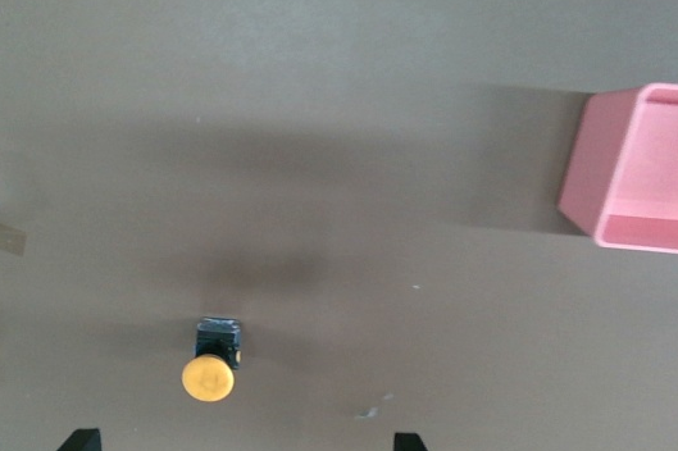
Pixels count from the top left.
Query: Looking at the picture, what's the actual width of the yellow button seen at (206, 377)? Answer in cm.
Result: The real-world width of the yellow button seen at (206, 377) is close to 3.9 cm.
